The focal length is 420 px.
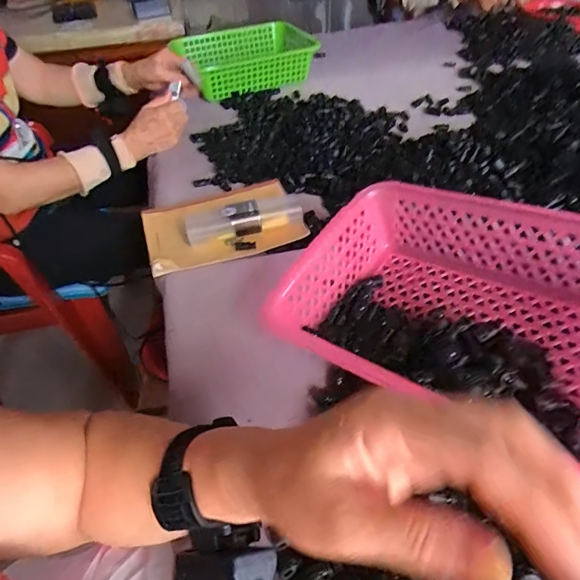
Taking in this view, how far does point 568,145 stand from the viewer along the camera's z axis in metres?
0.505

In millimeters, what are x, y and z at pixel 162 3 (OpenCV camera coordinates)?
(-486, -1094, 1592)

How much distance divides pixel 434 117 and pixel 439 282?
0.510 metres

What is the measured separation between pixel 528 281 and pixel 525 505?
0.324 m

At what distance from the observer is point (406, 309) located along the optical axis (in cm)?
42.9

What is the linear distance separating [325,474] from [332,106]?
2.332 ft

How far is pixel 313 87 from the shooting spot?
881mm

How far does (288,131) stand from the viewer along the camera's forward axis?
709 millimetres

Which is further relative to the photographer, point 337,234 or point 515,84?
point 515,84

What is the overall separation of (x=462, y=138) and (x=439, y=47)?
1.964ft

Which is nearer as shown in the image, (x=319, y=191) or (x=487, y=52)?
(x=319, y=191)

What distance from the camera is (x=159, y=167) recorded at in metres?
0.732

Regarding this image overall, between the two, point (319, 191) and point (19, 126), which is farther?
point (19, 126)

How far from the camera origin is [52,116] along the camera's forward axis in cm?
90.5

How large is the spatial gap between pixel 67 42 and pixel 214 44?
76.9 centimetres

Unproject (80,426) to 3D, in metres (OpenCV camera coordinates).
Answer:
(-0.157, 0.102, 0.313)

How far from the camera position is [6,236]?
68.0 cm

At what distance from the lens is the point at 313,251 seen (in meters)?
0.421

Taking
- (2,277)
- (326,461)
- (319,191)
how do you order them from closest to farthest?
(326,461), (319,191), (2,277)

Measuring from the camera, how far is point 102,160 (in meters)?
0.691

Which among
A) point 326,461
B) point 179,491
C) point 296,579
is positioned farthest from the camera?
point 296,579

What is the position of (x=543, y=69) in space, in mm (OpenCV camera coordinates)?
(493, -429, 813)

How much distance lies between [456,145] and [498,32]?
0.718m
